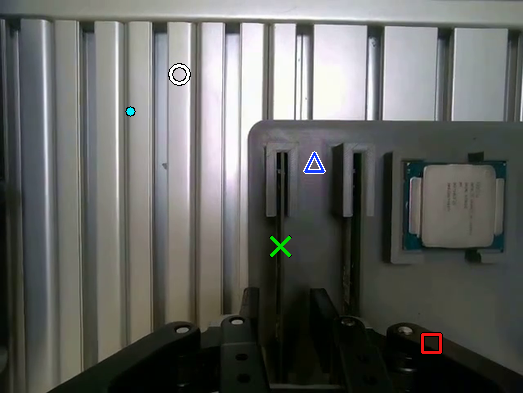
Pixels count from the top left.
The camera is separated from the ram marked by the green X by 17 cm.
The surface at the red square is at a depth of 9 cm.
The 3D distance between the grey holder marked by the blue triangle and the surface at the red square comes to 10 cm.
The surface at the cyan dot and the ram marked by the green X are 11 cm apart.
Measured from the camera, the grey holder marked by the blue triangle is 17 cm away.
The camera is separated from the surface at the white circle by 18 cm.
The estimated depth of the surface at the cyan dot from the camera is 18 cm.
